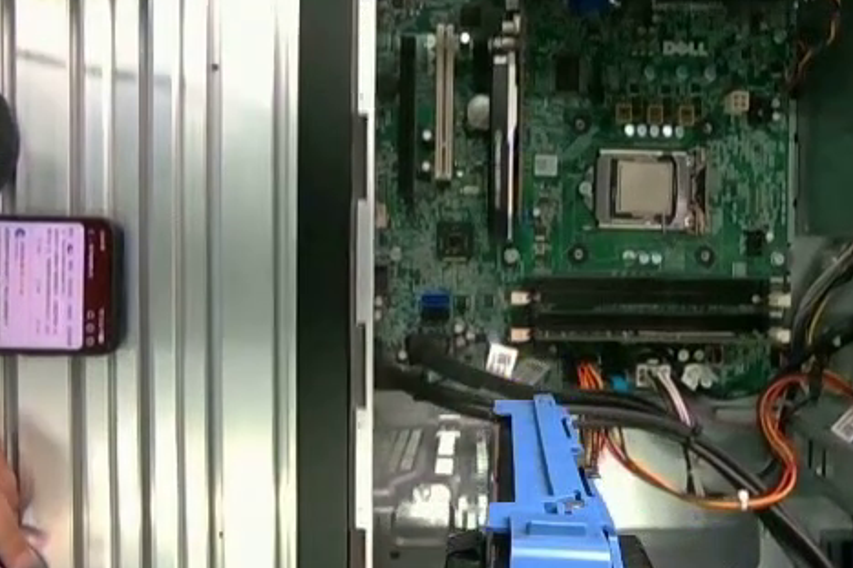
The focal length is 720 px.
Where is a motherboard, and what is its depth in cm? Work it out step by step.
Location: (583, 167)
Endpoints: (558, 364), (595, 10)
Apparent size = √((595 − 558)² + (364 − 10)²) = 356 px
True size ≈ 20.5 cm
Distance from the camera = focal length × true size ÷ apparent size = 720 × 20.5 ÷ 356 = 41.5 cm
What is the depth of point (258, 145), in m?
0.43
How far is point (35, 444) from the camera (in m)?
0.42
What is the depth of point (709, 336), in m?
0.41
